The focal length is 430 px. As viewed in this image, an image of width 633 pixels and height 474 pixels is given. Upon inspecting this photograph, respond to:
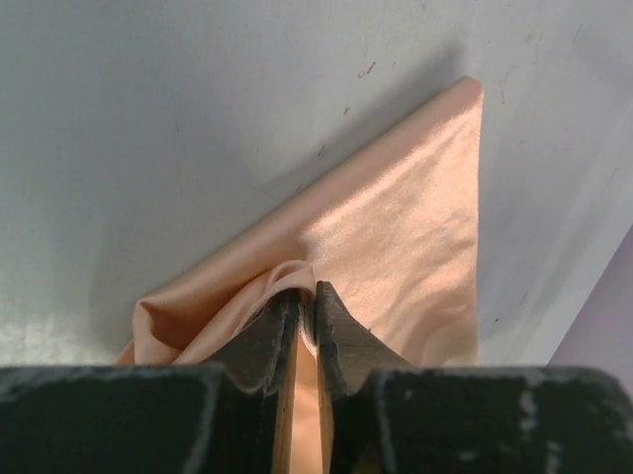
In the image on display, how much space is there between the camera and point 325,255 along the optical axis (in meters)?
0.159

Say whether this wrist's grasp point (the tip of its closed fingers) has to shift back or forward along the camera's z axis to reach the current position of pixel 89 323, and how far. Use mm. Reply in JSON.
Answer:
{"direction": "back", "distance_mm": 34}

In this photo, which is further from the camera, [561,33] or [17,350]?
[561,33]

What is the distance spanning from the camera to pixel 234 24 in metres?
0.103

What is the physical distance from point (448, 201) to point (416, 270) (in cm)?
3.9

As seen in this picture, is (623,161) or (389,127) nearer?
(389,127)

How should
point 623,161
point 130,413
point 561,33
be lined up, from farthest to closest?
point 623,161 → point 561,33 → point 130,413

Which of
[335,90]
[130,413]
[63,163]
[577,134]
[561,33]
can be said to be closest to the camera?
[130,413]

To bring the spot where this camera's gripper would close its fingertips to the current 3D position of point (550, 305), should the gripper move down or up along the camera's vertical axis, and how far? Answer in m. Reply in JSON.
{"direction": "down", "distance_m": 0.061}

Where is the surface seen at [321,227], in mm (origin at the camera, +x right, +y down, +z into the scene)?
(2, -3, 150)

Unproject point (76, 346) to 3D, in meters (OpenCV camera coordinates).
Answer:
(-0.066, 0.030, 0.116)

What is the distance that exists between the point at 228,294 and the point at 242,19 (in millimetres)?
81

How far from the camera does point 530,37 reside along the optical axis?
7.63 inches

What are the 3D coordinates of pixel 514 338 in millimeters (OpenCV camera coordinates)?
(212, 108, 453)

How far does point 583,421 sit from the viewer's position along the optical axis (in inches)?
1.23

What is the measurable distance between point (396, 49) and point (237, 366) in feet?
0.382

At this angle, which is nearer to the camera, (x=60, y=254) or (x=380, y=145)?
(x=60, y=254)

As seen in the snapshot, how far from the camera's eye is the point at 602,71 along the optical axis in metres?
0.268

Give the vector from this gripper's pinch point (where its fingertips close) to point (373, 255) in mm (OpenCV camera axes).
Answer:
(27, -11, 31)

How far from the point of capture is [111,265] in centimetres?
11.1

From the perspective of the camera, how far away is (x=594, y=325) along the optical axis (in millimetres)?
682

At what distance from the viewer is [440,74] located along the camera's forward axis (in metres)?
0.163

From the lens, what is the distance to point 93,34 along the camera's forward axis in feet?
0.279

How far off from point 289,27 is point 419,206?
9.5 centimetres

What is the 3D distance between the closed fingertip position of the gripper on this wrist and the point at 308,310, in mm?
12

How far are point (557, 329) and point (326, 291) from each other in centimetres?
58.9

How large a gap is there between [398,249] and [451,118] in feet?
0.197
